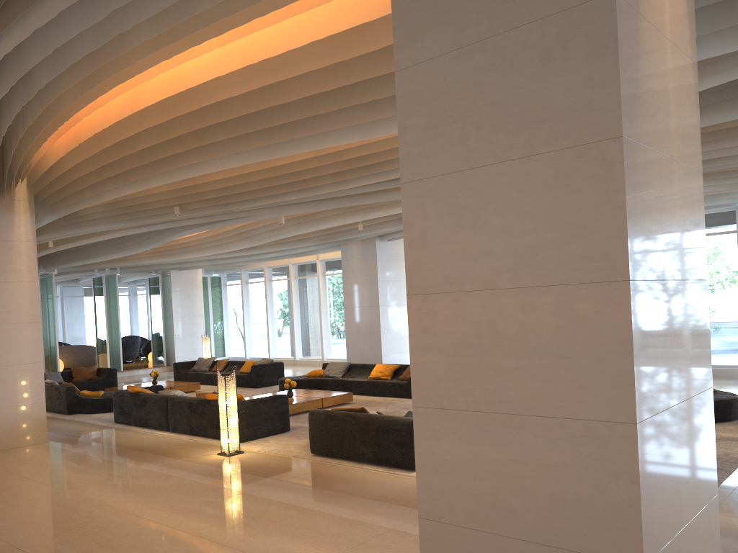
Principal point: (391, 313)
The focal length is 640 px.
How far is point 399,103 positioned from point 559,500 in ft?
7.39

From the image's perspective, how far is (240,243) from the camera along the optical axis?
51.9ft

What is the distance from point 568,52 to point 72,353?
23.0 metres

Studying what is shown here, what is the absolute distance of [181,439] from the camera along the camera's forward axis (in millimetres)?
9589

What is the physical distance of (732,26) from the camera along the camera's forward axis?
4.53 metres

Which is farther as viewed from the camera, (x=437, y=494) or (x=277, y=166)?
(x=277, y=166)

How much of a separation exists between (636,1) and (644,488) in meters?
2.22

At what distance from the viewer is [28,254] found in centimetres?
984

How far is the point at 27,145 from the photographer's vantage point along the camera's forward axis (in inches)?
287

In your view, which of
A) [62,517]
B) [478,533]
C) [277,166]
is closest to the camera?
[478,533]

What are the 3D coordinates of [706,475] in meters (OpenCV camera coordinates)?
(1.76, 0.90, 3.56)

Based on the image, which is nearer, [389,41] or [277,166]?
[389,41]

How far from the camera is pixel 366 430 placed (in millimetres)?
7334

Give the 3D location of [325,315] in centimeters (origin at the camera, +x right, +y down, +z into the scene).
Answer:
(-216, 8, 2104)

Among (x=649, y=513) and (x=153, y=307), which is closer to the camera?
(x=649, y=513)

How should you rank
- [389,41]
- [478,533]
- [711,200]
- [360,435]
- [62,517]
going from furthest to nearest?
1. [711,200]
2. [360,435]
3. [62,517]
4. [389,41]
5. [478,533]

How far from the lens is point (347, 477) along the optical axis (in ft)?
22.8

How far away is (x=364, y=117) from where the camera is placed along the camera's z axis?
607 cm

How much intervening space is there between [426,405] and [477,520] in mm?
653

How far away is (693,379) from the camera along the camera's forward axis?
3438 mm

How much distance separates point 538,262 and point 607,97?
0.79 meters

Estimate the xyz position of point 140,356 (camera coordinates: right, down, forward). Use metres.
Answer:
(-10.76, 1.83, 27.39)

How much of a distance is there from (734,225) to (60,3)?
43.1 ft
